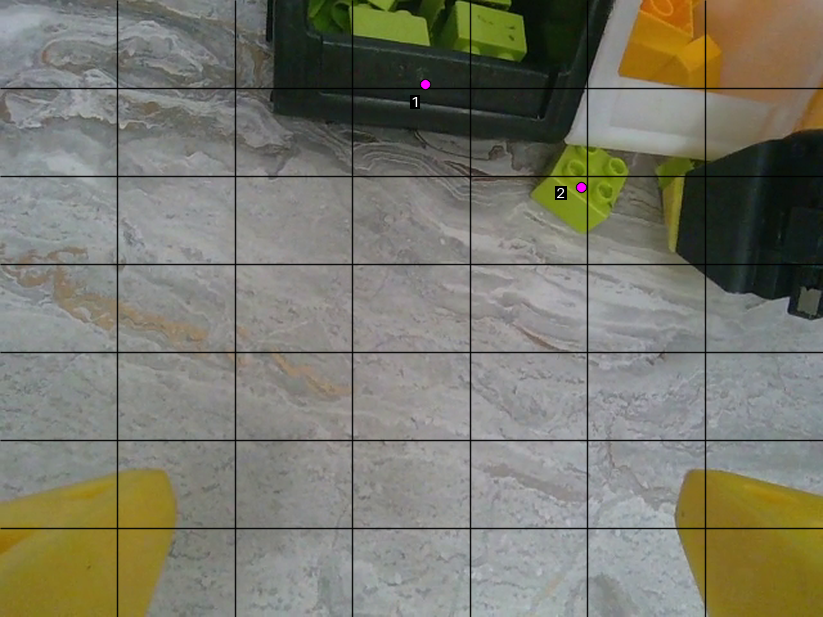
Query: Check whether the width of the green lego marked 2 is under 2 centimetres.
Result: Nope.
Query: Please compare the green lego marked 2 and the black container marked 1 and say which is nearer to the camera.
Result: black container
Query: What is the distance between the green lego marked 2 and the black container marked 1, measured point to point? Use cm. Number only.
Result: 8.3
